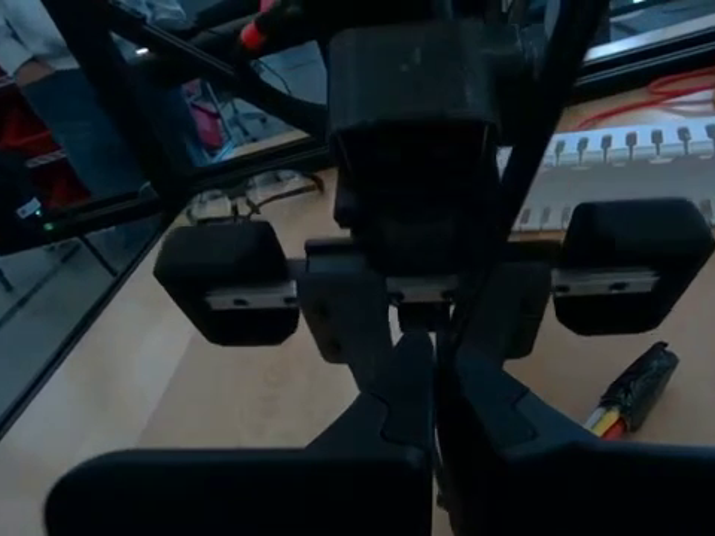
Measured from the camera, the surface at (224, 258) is 15.6cm away.
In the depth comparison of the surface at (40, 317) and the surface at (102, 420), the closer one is the surface at (102, 420).
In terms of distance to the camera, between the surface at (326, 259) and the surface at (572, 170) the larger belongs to the surface at (572, 170).
